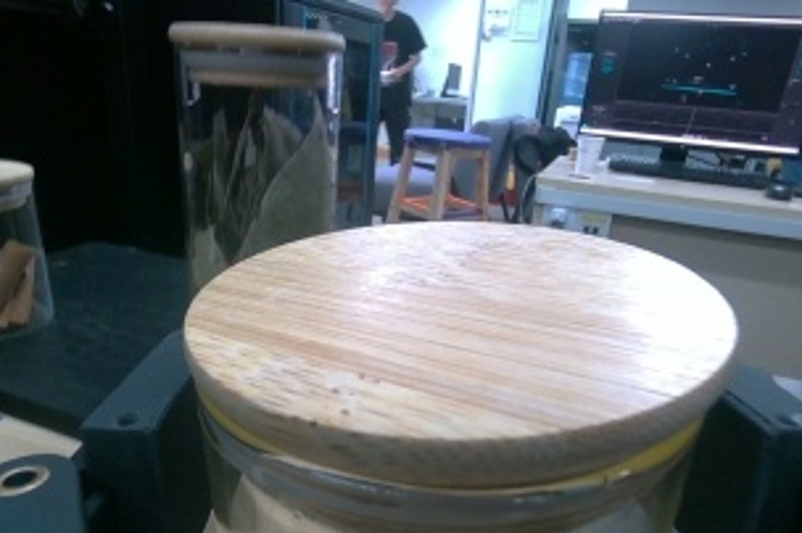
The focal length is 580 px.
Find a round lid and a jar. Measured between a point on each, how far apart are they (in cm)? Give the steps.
Round lid: pixel (455, 354), depth ≈ 6.4 cm
Jar: pixel (455, 405), depth ≈ 5.5 cm
Difference across the image ≈ 0.4 cm
Depth difference = 6.4 − 5.5 = 0.9 cm
Straight-line distance = √(difference across the image² + depth difference²) = √(0.4² + 0.9²) = 1.0 cm
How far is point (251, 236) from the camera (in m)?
0.22
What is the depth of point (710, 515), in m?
0.08
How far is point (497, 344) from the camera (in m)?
0.07
